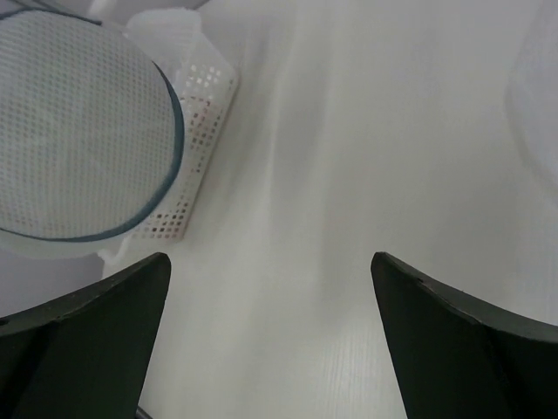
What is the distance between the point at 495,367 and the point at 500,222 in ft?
0.71

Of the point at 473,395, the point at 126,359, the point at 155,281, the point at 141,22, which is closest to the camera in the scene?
the point at 473,395

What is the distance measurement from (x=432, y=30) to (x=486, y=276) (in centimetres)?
22.1

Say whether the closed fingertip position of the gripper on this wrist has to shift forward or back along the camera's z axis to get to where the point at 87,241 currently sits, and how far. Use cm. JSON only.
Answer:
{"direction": "forward", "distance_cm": 9.7}

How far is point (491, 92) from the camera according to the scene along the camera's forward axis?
266 mm

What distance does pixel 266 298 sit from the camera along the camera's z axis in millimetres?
392

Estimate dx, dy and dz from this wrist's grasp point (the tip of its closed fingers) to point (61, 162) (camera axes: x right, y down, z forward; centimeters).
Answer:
(-14.4, -5.4, 8.0)

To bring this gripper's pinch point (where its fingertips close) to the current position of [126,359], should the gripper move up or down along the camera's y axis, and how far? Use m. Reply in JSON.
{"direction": "down", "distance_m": 0.026}

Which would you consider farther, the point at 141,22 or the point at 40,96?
the point at 141,22

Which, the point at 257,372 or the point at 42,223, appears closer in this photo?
the point at 42,223

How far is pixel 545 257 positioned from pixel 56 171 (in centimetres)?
33.5

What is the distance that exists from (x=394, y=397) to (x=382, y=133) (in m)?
0.23

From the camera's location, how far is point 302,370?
1.120ft

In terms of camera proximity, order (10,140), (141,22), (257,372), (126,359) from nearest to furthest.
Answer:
(126,359)
(10,140)
(257,372)
(141,22)

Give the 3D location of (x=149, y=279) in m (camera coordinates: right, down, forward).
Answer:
(-0.047, 0.025, 0.125)

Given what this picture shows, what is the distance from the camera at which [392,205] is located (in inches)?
12.07

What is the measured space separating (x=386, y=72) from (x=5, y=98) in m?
0.31

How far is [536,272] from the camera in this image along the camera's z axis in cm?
22.8

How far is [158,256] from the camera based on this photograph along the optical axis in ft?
0.45

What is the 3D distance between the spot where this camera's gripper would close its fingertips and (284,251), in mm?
238

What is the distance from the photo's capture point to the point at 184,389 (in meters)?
0.47

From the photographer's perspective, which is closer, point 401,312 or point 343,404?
point 401,312

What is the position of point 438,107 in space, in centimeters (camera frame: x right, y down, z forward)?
(13.8, -9.0, 29.3)

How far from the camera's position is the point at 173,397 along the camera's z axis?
48.3 cm

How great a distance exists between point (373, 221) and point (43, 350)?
0.28 meters

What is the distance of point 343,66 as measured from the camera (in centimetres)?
37.3

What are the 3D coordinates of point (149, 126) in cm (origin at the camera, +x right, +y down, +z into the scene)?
(-9.5, -6.3, 25.0)
